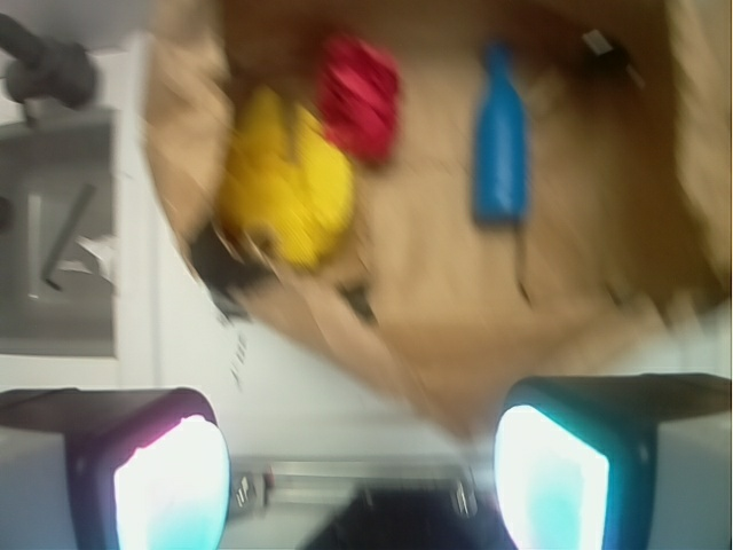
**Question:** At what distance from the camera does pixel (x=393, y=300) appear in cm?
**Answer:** 23.2 cm

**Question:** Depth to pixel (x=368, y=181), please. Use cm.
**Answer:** 24.0 cm

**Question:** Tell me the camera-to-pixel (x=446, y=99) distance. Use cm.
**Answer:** 24.2 cm

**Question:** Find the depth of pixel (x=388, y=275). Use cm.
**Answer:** 23.4 cm

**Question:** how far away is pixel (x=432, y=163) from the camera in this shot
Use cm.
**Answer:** 24.0 cm

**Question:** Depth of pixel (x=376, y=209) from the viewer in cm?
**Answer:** 23.8 cm

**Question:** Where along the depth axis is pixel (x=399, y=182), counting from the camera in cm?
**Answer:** 23.9 cm

